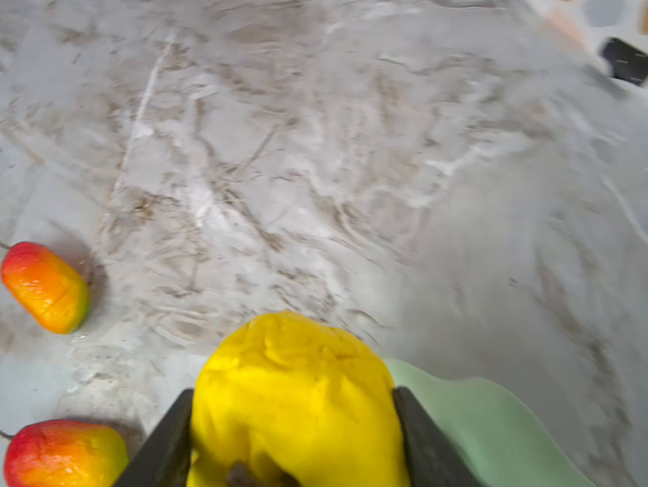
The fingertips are 194 mm off the work surface.
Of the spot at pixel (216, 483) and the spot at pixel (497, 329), the spot at pixel (497, 329) is lower.
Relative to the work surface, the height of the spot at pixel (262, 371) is 210 mm.
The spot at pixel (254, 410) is 211 mm above the work surface.
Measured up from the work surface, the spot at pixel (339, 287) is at 0 mm.
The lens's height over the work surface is 301 mm.
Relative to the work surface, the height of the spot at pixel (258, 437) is 210 mm.
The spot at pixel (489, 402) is 58 mm above the work surface.
